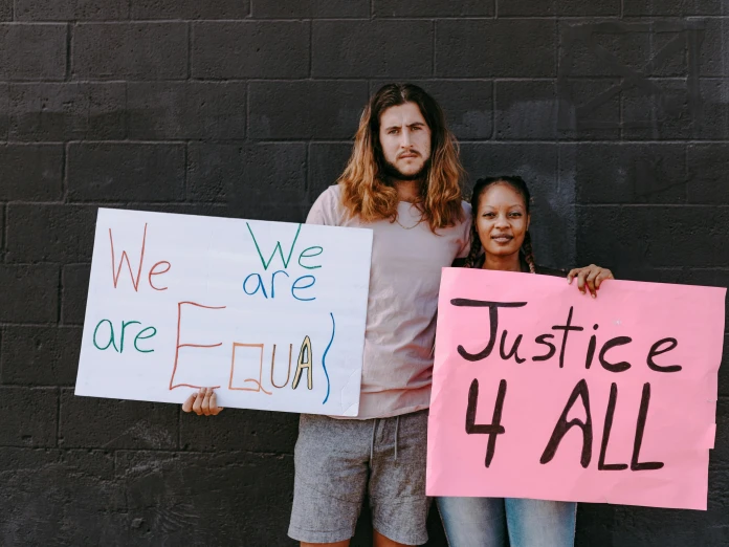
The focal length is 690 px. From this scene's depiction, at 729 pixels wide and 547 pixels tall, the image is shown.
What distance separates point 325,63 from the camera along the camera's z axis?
2802mm

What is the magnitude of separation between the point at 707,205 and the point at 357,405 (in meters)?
1.65

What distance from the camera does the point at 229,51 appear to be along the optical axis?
283cm

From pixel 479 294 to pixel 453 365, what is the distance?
0.22 meters

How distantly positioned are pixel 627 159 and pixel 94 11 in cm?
226

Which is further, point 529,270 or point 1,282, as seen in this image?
point 1,282

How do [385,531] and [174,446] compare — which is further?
[174,446]

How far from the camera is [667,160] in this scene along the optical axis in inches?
108

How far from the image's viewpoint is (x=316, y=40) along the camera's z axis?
9.21 feet

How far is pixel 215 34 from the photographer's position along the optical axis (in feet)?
9.29

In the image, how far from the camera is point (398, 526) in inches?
83.8

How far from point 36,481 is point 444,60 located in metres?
2.40

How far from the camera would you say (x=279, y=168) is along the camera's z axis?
2.81 metres

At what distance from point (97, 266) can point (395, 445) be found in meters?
1.10

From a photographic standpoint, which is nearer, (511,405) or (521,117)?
(511,405)

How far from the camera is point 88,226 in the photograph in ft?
9.36

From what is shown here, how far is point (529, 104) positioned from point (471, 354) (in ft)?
4.03

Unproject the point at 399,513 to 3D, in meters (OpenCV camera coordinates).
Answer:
(0.11, 0.74, 2.13)

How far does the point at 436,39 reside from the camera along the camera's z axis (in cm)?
278

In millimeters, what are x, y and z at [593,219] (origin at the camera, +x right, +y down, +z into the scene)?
(914, -215, 2738)

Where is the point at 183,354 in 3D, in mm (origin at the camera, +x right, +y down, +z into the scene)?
(-577, 259, 2214)
